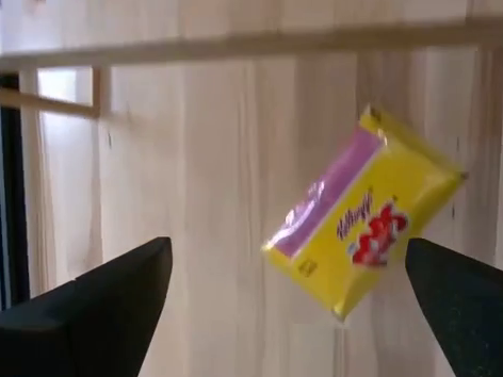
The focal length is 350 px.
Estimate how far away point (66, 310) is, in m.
0.061
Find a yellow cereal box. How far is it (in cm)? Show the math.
Pixel: (389, 182)
Opposite edges: (303, 287), (419, 139)
Span in the image = sqrt((419 - 303)^2 + (287 - 139)^2) = 188 px
Physical span: about 6.9 cm
Depth = focal length * physical span / span in the image = 350 * 6.9 / 188 = 12.8 cm
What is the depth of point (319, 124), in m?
0.253
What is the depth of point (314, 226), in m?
0.130
